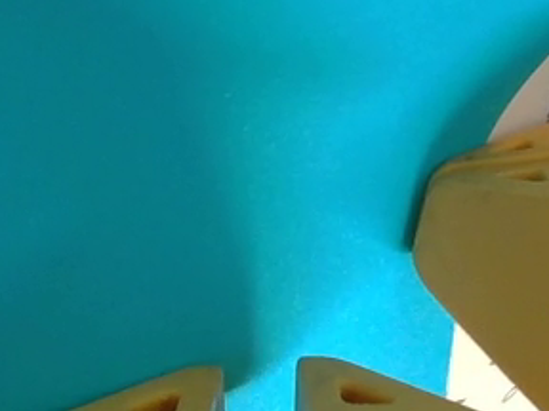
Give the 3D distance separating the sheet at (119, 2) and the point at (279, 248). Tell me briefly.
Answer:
Approximately 40 millimeters.
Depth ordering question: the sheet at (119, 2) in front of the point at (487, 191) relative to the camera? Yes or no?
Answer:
Yes
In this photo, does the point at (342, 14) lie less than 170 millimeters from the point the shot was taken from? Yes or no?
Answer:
Yes
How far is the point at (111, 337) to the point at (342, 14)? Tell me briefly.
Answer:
About 44 millimeters apart.
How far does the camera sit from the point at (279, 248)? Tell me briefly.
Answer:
Its depth is about 95 millimeters.
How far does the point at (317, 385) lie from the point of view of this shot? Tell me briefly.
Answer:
85 millimeters, roughly.
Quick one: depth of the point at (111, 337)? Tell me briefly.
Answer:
About 81 millimeters from the camera.
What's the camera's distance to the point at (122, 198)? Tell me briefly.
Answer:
Close to 75 millimeters.
